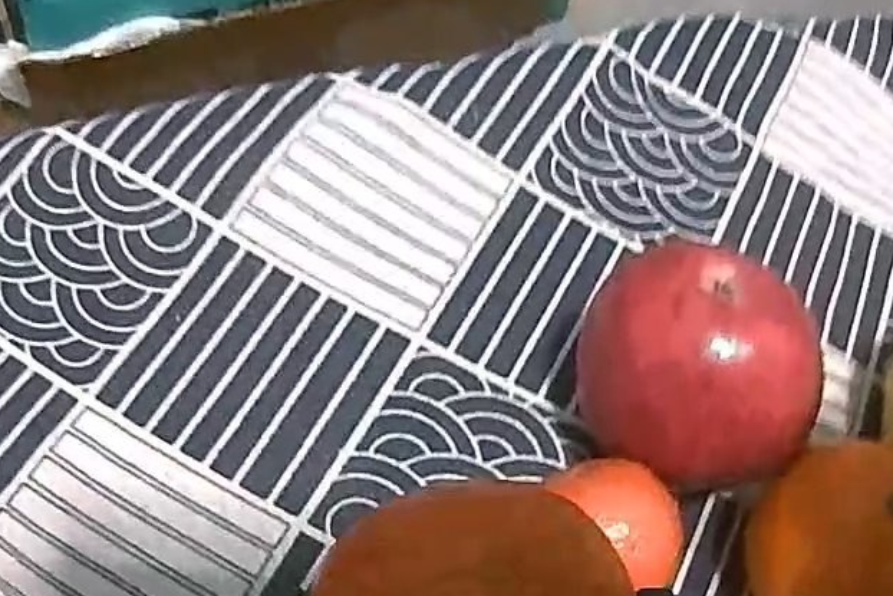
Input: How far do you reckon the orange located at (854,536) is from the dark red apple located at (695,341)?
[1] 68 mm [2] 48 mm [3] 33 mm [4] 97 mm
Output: [1] 68 mm
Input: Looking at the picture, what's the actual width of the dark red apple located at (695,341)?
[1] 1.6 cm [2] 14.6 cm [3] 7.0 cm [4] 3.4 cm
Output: [3] 7.0 cm
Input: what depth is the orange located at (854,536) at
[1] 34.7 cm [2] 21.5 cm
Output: [2] 21.5 cm
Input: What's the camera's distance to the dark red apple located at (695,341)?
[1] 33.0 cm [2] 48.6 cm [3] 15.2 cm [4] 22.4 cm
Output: [4] 22.4 cm
